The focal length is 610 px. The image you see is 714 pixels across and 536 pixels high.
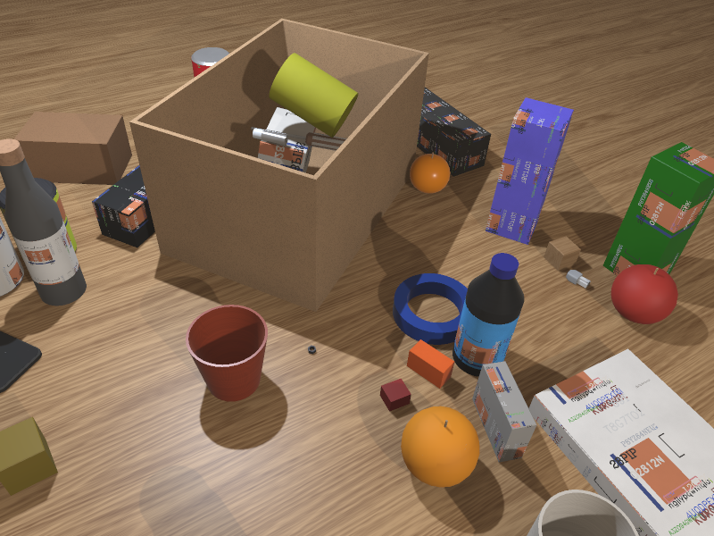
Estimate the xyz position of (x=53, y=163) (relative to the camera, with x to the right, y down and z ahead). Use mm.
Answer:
(-494, -171, 991)

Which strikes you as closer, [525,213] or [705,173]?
[705,173]

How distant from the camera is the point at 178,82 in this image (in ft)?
4.236

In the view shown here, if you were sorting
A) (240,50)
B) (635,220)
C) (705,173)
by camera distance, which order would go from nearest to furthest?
(705,173) < (635,220) < (240,50)

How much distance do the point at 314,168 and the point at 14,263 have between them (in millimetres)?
495

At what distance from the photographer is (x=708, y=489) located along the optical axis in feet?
2.089

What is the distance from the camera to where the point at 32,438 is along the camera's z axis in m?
0.628

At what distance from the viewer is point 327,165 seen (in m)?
0.706

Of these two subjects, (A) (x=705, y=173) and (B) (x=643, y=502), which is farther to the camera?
(A) (x=705, y=173)

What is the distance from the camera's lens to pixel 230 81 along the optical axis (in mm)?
921

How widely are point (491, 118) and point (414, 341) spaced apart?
626 mm

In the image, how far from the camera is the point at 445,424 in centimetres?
62.2

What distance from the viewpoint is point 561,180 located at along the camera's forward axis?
109.2 centimetres

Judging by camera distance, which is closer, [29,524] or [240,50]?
[29,524]

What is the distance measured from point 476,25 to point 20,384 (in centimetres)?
136.0

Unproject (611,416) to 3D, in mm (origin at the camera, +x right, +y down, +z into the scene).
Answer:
(291, 170, 696)

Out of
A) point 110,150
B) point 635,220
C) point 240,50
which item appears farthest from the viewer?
point 110,150

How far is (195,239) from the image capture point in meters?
0.849

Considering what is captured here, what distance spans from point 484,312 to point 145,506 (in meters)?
0.418

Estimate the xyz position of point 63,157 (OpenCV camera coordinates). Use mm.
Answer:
(-474, -178, 984)

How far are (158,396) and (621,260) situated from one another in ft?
2.201

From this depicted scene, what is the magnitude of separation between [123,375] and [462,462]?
41.8 centimetres

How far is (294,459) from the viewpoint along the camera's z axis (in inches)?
26.58
